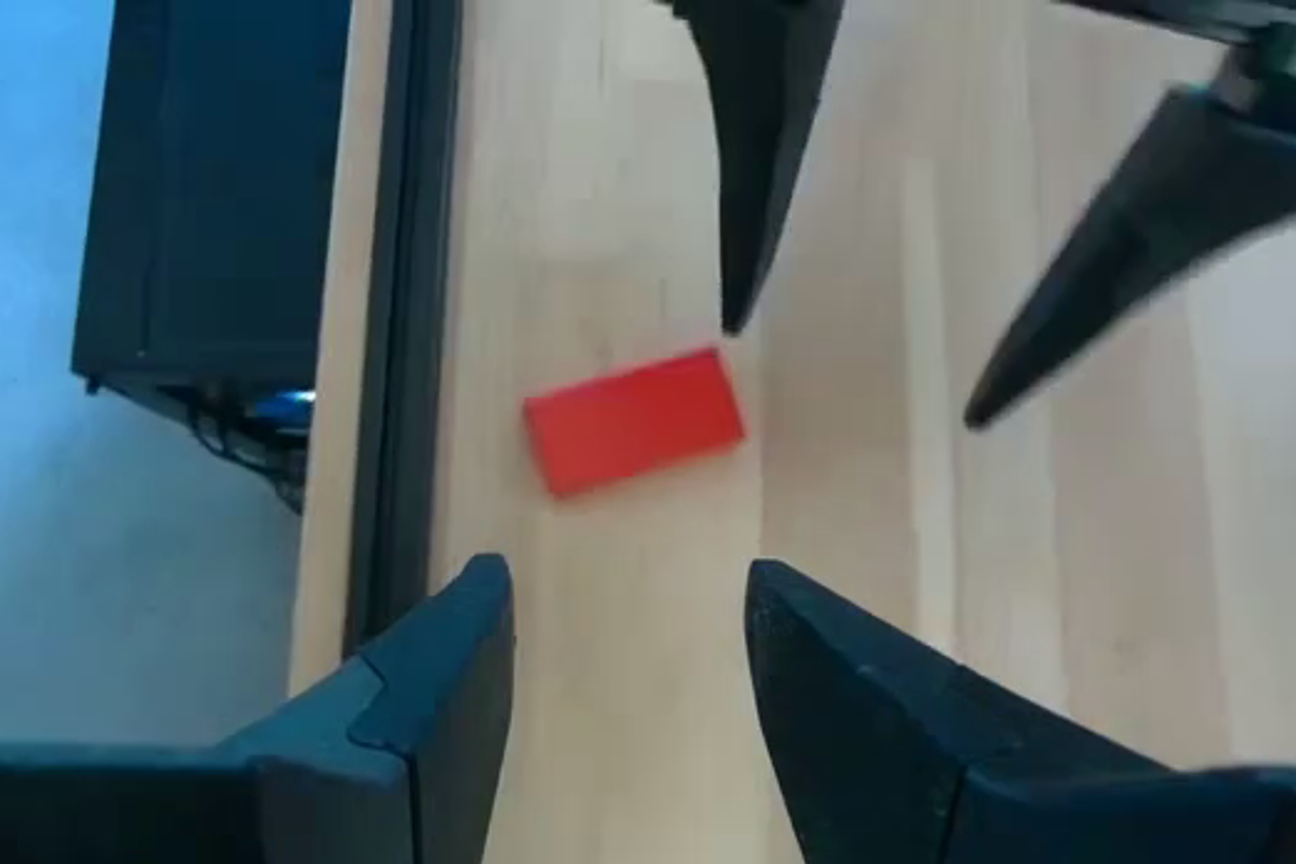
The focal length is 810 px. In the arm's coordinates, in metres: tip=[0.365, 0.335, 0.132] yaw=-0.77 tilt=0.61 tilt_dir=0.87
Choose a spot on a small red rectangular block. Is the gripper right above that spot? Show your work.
Small red rectangular block: at (644, 418)
Where the gripper would land: (619, 635)
Gap right in the picture ≈ 0.008 m
Gap up in the picture ≈ 0.061 m
Picture right, in the arm's axes = (cos(yaw), sin(yaw)) = (cos(-0.77), sin(-0.77)) = (0.718, -0.696)
Picture up, in the arm's axes = (-sin(yaw), cos(yaw)) = (0.696, 0.718)
Move = gap right · picture right + gap up · picture up = 0.008 · (0.718, -0.696) + 0.061 · (0.696, 0.718) = (0.048, 0.038) m
Goal = tip + move = (0.365, 0.335) + (0.048, 0.038) = (0.413, 0.373) m
Length of the move = √(0.048² + 0.038²) = 0.061 m
Lined up (within 0.02 m)? 0.061 ≥ 0.02, so no
